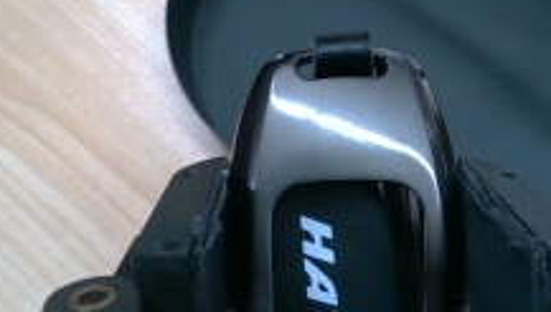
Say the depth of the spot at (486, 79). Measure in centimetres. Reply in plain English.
The spot at (486, 79) sits about 22.1 cm away.
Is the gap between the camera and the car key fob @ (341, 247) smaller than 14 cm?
yes
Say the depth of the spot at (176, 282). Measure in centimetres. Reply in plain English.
Its depth is about 7.2 cm.
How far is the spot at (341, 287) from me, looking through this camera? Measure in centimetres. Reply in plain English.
It's 8.7 cm away.
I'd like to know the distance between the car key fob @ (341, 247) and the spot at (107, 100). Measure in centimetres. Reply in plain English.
Just about 18.4 cm.
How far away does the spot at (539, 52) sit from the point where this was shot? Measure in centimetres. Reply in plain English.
Somewhere near 22.1 cm.
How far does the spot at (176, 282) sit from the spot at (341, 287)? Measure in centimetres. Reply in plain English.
Somewhere around 2.8 cm.
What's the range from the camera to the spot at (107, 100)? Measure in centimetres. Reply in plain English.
It's roughly 24.6 cm from the lens.
